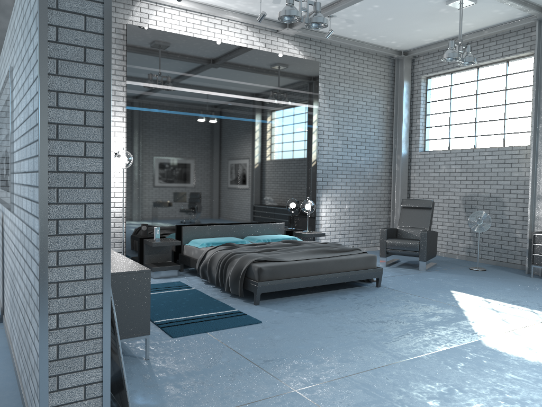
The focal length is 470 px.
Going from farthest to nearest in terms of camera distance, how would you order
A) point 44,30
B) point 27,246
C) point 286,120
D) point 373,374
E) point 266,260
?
1. point 286,120
2. point 266,260
3. point 373,374
4. point 27,246
5. point 44,30

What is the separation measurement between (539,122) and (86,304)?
23.8 ft

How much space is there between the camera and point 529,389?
10.3 feet

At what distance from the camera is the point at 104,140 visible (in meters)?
2.22

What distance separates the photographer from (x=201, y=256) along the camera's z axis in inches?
246

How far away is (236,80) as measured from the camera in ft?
24.5

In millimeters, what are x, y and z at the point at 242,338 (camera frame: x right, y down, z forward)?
(-243, 1159, 4024)

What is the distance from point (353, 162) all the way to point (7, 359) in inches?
273

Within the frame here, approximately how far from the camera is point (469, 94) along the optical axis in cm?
863

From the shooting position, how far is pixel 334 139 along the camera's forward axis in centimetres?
881

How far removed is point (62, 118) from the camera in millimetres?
2121

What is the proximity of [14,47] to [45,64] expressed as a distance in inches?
56.0

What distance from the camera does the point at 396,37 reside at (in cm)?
852

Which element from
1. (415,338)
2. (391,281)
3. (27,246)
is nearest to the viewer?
(27,246)

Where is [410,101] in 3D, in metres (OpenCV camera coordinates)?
(2.83, -2.07, 9.54)

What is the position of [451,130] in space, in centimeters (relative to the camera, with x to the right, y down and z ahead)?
(345, -140, 896)

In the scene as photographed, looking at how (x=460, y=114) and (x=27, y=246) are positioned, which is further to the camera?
(x=460, y=114)

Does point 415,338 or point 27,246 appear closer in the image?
point 27,246

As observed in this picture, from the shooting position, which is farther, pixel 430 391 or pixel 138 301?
pixel 138 301

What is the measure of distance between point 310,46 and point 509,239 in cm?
475

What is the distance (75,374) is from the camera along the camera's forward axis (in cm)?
221

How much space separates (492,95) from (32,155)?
7.98 metres

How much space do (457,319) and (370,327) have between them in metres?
0.99
